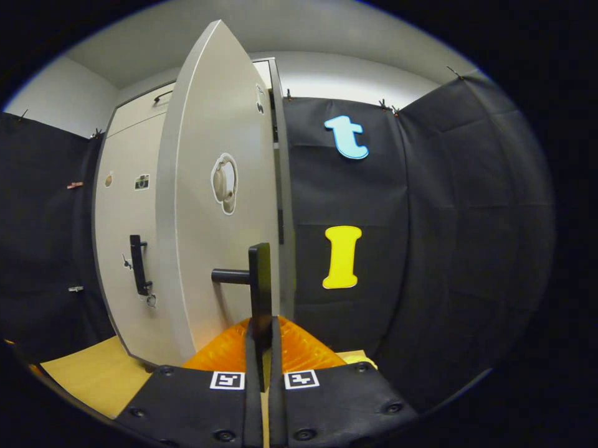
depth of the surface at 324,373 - 64 mm
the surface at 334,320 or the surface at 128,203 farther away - the surface at 334,320
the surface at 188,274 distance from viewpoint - 111 mm
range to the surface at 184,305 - 102 mm
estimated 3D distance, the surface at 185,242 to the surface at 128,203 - 374 mm
